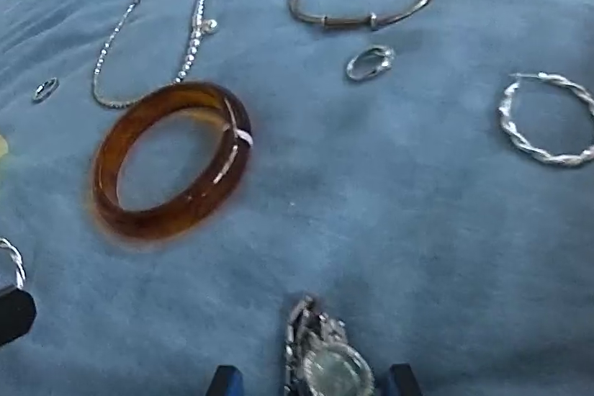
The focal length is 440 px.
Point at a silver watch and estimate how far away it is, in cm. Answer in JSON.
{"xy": [328, 381], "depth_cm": 11.6}
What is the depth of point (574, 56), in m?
0.140
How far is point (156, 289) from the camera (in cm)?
14.9
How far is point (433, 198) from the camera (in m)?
0.133
